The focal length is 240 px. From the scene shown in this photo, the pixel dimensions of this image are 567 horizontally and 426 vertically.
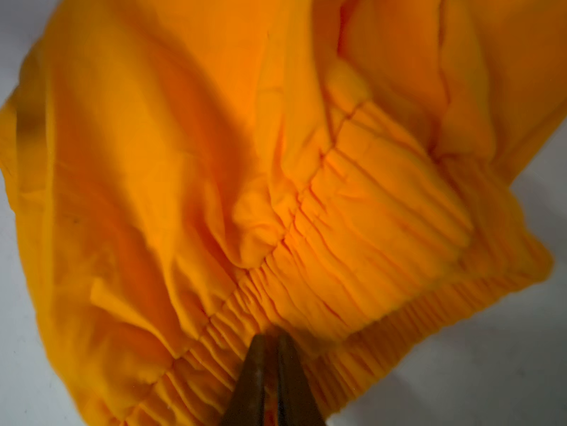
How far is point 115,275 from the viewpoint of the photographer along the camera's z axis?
3.59 inches

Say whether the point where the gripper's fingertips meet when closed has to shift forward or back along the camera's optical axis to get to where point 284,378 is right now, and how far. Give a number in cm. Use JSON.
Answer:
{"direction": "back", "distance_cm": 2.4}

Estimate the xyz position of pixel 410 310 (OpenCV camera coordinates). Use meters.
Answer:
(0.051, 0.037, 0.100)

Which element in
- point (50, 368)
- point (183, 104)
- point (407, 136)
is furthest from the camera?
point (50, 368)

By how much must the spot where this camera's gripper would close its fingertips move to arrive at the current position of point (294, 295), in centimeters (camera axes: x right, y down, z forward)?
(1.0, -1.9, -0.1)

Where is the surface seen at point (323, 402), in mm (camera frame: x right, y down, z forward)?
(15, 67, 93)

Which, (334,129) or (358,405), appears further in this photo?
(358,405)

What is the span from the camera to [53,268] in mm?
89

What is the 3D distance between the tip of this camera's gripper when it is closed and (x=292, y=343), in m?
0.013

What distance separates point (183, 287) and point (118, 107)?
0.276 ft

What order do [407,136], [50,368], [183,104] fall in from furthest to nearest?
[50,368]
[183,104]
[407,136]

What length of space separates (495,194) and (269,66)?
0.338 ft

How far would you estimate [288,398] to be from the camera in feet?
0.213

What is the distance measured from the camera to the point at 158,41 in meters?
0.119

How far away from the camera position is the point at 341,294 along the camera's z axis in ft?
0.292

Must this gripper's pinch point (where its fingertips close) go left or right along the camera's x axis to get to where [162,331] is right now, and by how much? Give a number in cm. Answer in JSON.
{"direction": "left", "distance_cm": 4.0}

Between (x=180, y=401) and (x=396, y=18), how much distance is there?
0.551ft

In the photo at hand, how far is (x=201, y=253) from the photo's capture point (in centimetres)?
9.3

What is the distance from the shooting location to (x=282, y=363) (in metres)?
0.077

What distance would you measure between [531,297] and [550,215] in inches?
1.29

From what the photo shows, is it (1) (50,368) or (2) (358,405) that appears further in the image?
(1) (50,368)

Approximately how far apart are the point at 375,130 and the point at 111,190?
0.367 ft

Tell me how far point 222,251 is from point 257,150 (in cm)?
4.5

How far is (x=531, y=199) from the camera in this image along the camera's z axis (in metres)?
0.107

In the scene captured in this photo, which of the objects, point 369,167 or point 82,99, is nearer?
point 369,167

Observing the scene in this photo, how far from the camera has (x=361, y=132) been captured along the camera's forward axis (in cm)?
8.5

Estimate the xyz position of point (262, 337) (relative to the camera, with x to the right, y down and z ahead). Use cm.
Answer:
(-0.8, 4.3, 9.0)
